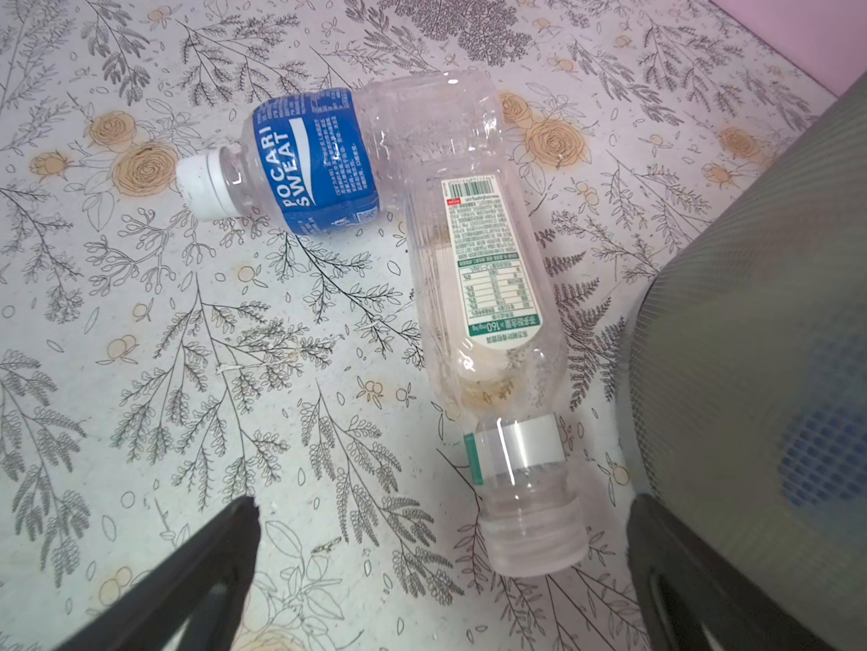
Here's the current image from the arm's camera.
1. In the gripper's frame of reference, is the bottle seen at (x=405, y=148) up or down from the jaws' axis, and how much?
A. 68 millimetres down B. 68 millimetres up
B
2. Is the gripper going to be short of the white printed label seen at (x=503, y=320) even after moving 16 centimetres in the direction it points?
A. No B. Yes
A
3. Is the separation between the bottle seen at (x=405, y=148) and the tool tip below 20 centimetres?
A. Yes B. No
A
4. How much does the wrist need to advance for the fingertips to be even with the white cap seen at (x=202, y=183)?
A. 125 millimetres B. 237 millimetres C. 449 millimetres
A
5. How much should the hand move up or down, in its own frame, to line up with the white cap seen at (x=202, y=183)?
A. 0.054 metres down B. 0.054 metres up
B
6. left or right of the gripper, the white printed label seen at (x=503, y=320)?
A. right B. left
A
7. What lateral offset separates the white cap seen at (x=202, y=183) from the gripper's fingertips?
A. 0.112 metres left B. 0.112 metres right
A
